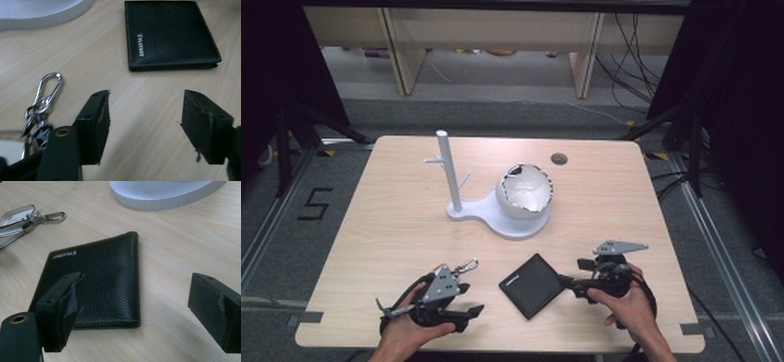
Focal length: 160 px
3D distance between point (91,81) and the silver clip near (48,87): 4.2 cm
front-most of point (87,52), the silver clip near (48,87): the silver clip near (48,87)
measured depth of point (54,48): 19.9 cm
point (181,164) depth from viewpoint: 12.6 cm
